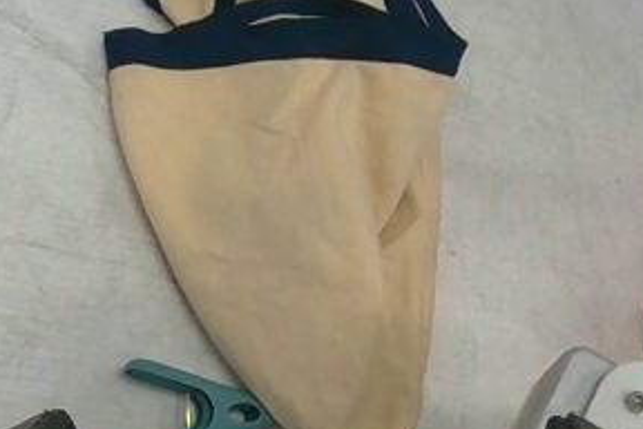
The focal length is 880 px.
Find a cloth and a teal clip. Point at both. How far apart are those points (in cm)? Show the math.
Cloth: pixel (280, 119), depth ≈ 32.0 cm
Teal clip: pixel (224, 414), depth ≈ 31.2 cm
Difference in the image plane ≈ 10.8 cm
Depth difference = 32.0 - 31.2 = 0.8 cm
Distance = √(difference in the image plane² + depth difference²) = √(10.8² + 0.8²) = 10.8 cm
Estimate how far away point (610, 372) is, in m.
0.218
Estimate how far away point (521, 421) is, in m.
0.220
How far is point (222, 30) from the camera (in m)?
0.328
